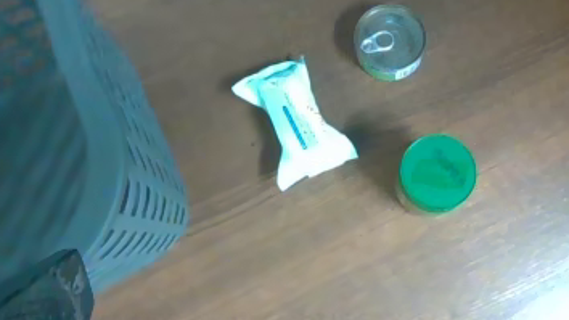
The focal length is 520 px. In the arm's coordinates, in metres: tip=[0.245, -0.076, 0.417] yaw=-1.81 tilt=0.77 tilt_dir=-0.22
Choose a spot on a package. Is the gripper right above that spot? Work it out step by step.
Package: at (272, 89)
Spot straight below the gripper: (364, 273)
Gap right in the picture ≈ -0.092 m
Gap up in the picture ≈ 0.174 m
Picture right, in the arm's axes = (cos(yaw), sin(yaw)) = (cos(-1.81), sin(-1.81)) = (-0.237, -0.972)
Picture up, in the arm's axes = (-sin(yaw), cos(yaw)) = (0.972, -0.237)
Move = gap right × picture right + gap up × picture up = -0.092 × (-0.237, -0.972) + 0.174 × (0.972, -0.237) = (0.191, 0.048) m
Goal = tip + move = (0.245, -0.076) + (0.191, 0.048) = (0.436, -0.028) m
Distance to move = √(0.191² + 0.048²) = 0.197 m
Lined up (within 0.02 m)? 0.197 ≥ 0.02, so no
